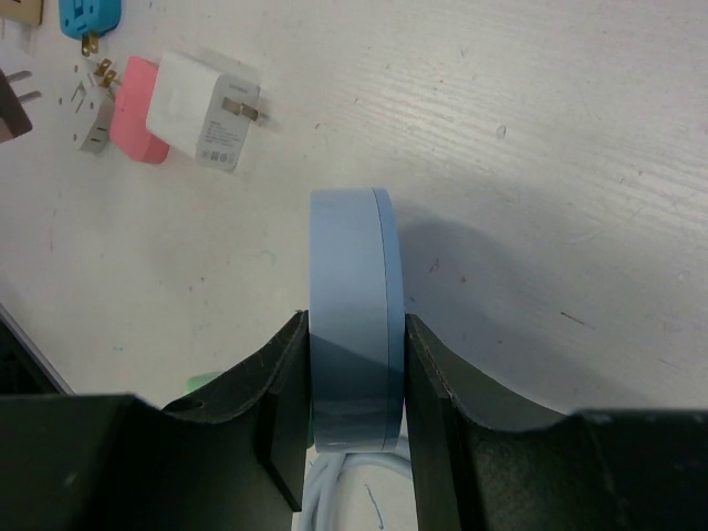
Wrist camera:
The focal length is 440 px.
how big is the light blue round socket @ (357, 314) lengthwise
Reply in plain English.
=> Looks like 9 cm.
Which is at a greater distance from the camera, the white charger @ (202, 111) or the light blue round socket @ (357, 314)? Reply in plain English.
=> The white charger is further away.
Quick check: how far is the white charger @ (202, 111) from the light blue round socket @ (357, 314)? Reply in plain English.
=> Around 18 cm.
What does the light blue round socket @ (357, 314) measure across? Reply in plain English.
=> 3 cm or so.
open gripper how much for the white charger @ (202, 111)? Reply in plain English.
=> Roughly 6 cm.
